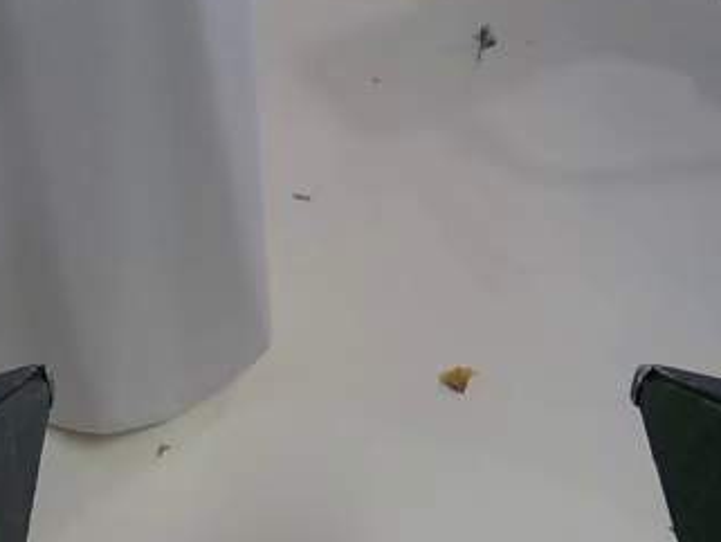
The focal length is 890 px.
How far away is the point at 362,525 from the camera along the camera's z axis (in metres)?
0.20

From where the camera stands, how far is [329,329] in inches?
9.43

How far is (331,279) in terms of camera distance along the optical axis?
0.829 feet

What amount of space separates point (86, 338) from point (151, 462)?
0.04 meters

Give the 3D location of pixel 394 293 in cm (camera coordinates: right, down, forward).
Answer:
(0.9, 0.7, 25.3)

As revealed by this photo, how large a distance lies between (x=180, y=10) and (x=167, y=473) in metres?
0.11

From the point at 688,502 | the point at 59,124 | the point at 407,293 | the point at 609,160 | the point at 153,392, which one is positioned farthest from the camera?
the point at 609,160

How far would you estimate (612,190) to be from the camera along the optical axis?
0.30m

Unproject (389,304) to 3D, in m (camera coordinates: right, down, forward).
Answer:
(0.008, 0.010, 0.250)

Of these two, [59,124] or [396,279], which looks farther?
[396,279]

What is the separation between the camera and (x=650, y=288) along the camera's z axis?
0.27 m

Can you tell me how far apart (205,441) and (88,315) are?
51 millimetres

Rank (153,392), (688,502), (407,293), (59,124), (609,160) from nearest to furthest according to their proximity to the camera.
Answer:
(688,502)
(59,124)
(153,392)
(407,293)
(609,160)

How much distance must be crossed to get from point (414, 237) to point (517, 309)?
0.125 ft

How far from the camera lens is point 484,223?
0.28m

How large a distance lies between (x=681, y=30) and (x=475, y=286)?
0.19m

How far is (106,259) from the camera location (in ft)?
0.55

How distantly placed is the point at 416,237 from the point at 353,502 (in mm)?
94

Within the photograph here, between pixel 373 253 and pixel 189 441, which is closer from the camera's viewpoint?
pixel 189 441

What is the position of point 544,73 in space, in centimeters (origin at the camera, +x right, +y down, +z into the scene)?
(6.8, -7.3, 34.5)

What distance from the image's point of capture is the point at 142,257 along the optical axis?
0.17 metres

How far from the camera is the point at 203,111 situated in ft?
0.53

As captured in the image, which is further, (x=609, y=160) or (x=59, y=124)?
(x=609, y=160)
